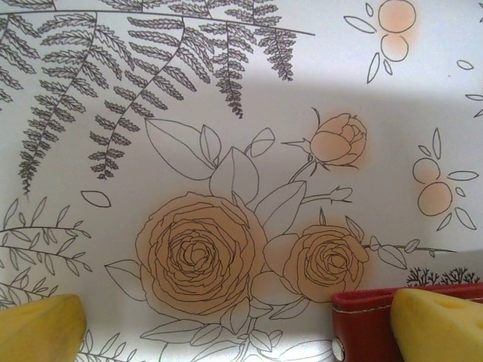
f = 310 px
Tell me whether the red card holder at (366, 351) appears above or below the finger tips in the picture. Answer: Below.
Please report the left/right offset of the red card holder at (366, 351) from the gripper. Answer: Right: 1.5 inches.
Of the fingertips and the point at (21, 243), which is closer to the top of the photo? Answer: The point at (21, 243).
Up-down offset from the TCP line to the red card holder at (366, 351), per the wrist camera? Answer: Down: 0.4 inches.
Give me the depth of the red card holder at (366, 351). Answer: About 3.6 inches.
